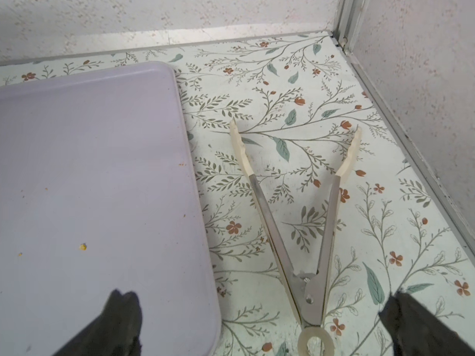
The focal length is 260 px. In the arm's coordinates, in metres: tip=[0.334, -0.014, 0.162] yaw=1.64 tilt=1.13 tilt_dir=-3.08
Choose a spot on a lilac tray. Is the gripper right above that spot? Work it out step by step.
Lilac tray: pixel (62, 166)
Going straight down, the gripper lands at: (265, 345)
Gap right in the picture: about -0.233 m
Gap up in the picture: about 0.163 m
Picture right, in the arm's axes = (cos(yaw), sin(yaw)) = (cos(1.64), sin(1.64)) = (-0.069, 0.998)
Picture up, in the arm's axes = (-sin(yaw), cos(yaw)) = (-0.998, -0.069)
Move = gap right * picture right + gap up * picture up = -0.233 * (-0.069, 0.998) + 0.163 * (-0.998, -0.069) = (-0.147, -0.244) m
Goal = tip + move = (0.334, -0.014) + (-0.147, -0.244) = (0.187, -0.258) m
Distance to move = sqrt((-0.147)^2 + (-0.244)^2) = 0.285 m
Lined up (within 0.02 m)? 0.285 >= 0.02, so no
